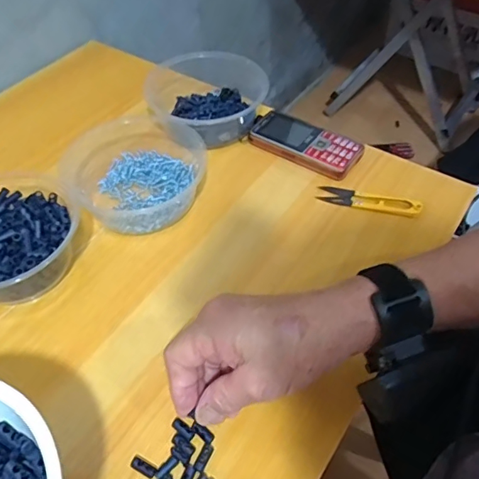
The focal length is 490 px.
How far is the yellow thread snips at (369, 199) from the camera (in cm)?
51.7
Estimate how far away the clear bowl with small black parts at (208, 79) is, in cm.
60.3
